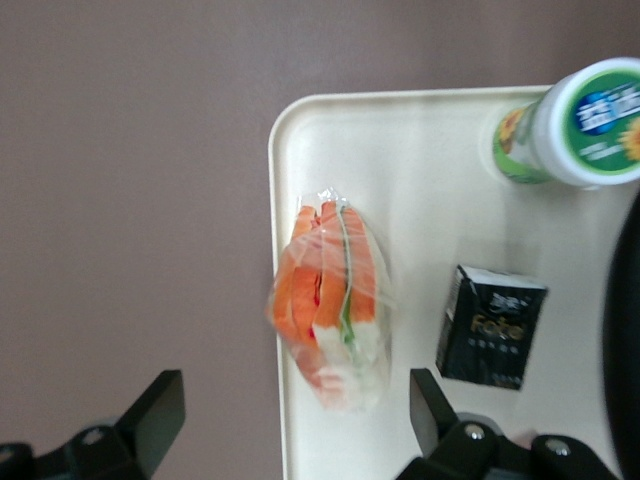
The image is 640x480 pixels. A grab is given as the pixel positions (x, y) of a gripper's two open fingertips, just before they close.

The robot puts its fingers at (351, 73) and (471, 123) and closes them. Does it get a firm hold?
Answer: No

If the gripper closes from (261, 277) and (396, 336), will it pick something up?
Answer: Yes

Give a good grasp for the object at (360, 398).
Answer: [[255, 267], [404, 331]]

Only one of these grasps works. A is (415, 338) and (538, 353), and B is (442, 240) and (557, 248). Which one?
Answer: A

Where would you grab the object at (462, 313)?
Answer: [[423, 311], [544, 323]]

